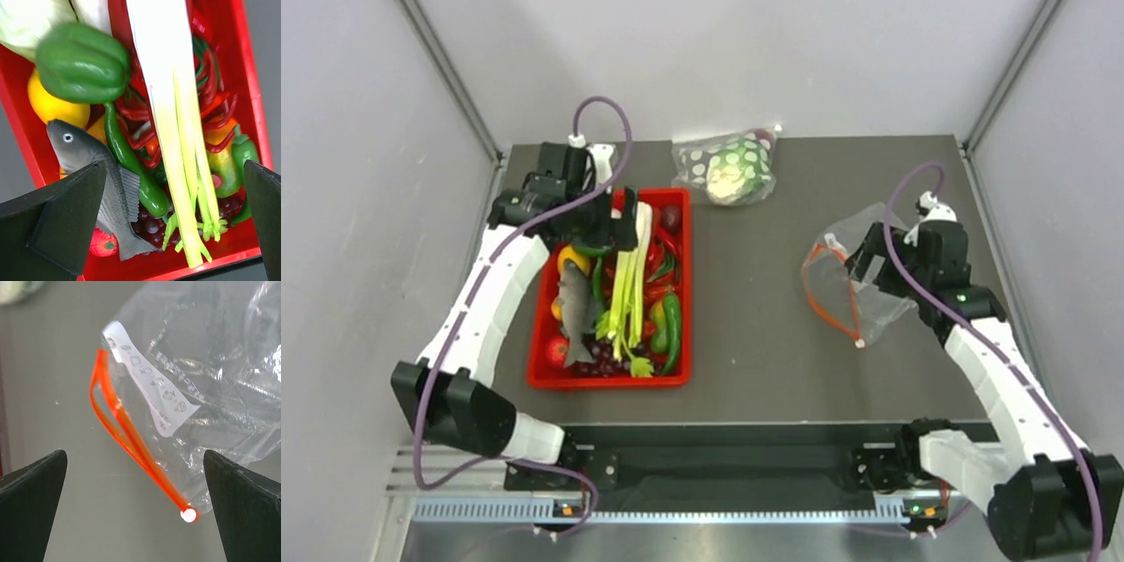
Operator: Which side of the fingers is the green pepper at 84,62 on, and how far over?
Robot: Left: 85 mm
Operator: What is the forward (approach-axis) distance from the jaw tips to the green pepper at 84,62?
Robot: 113 mm
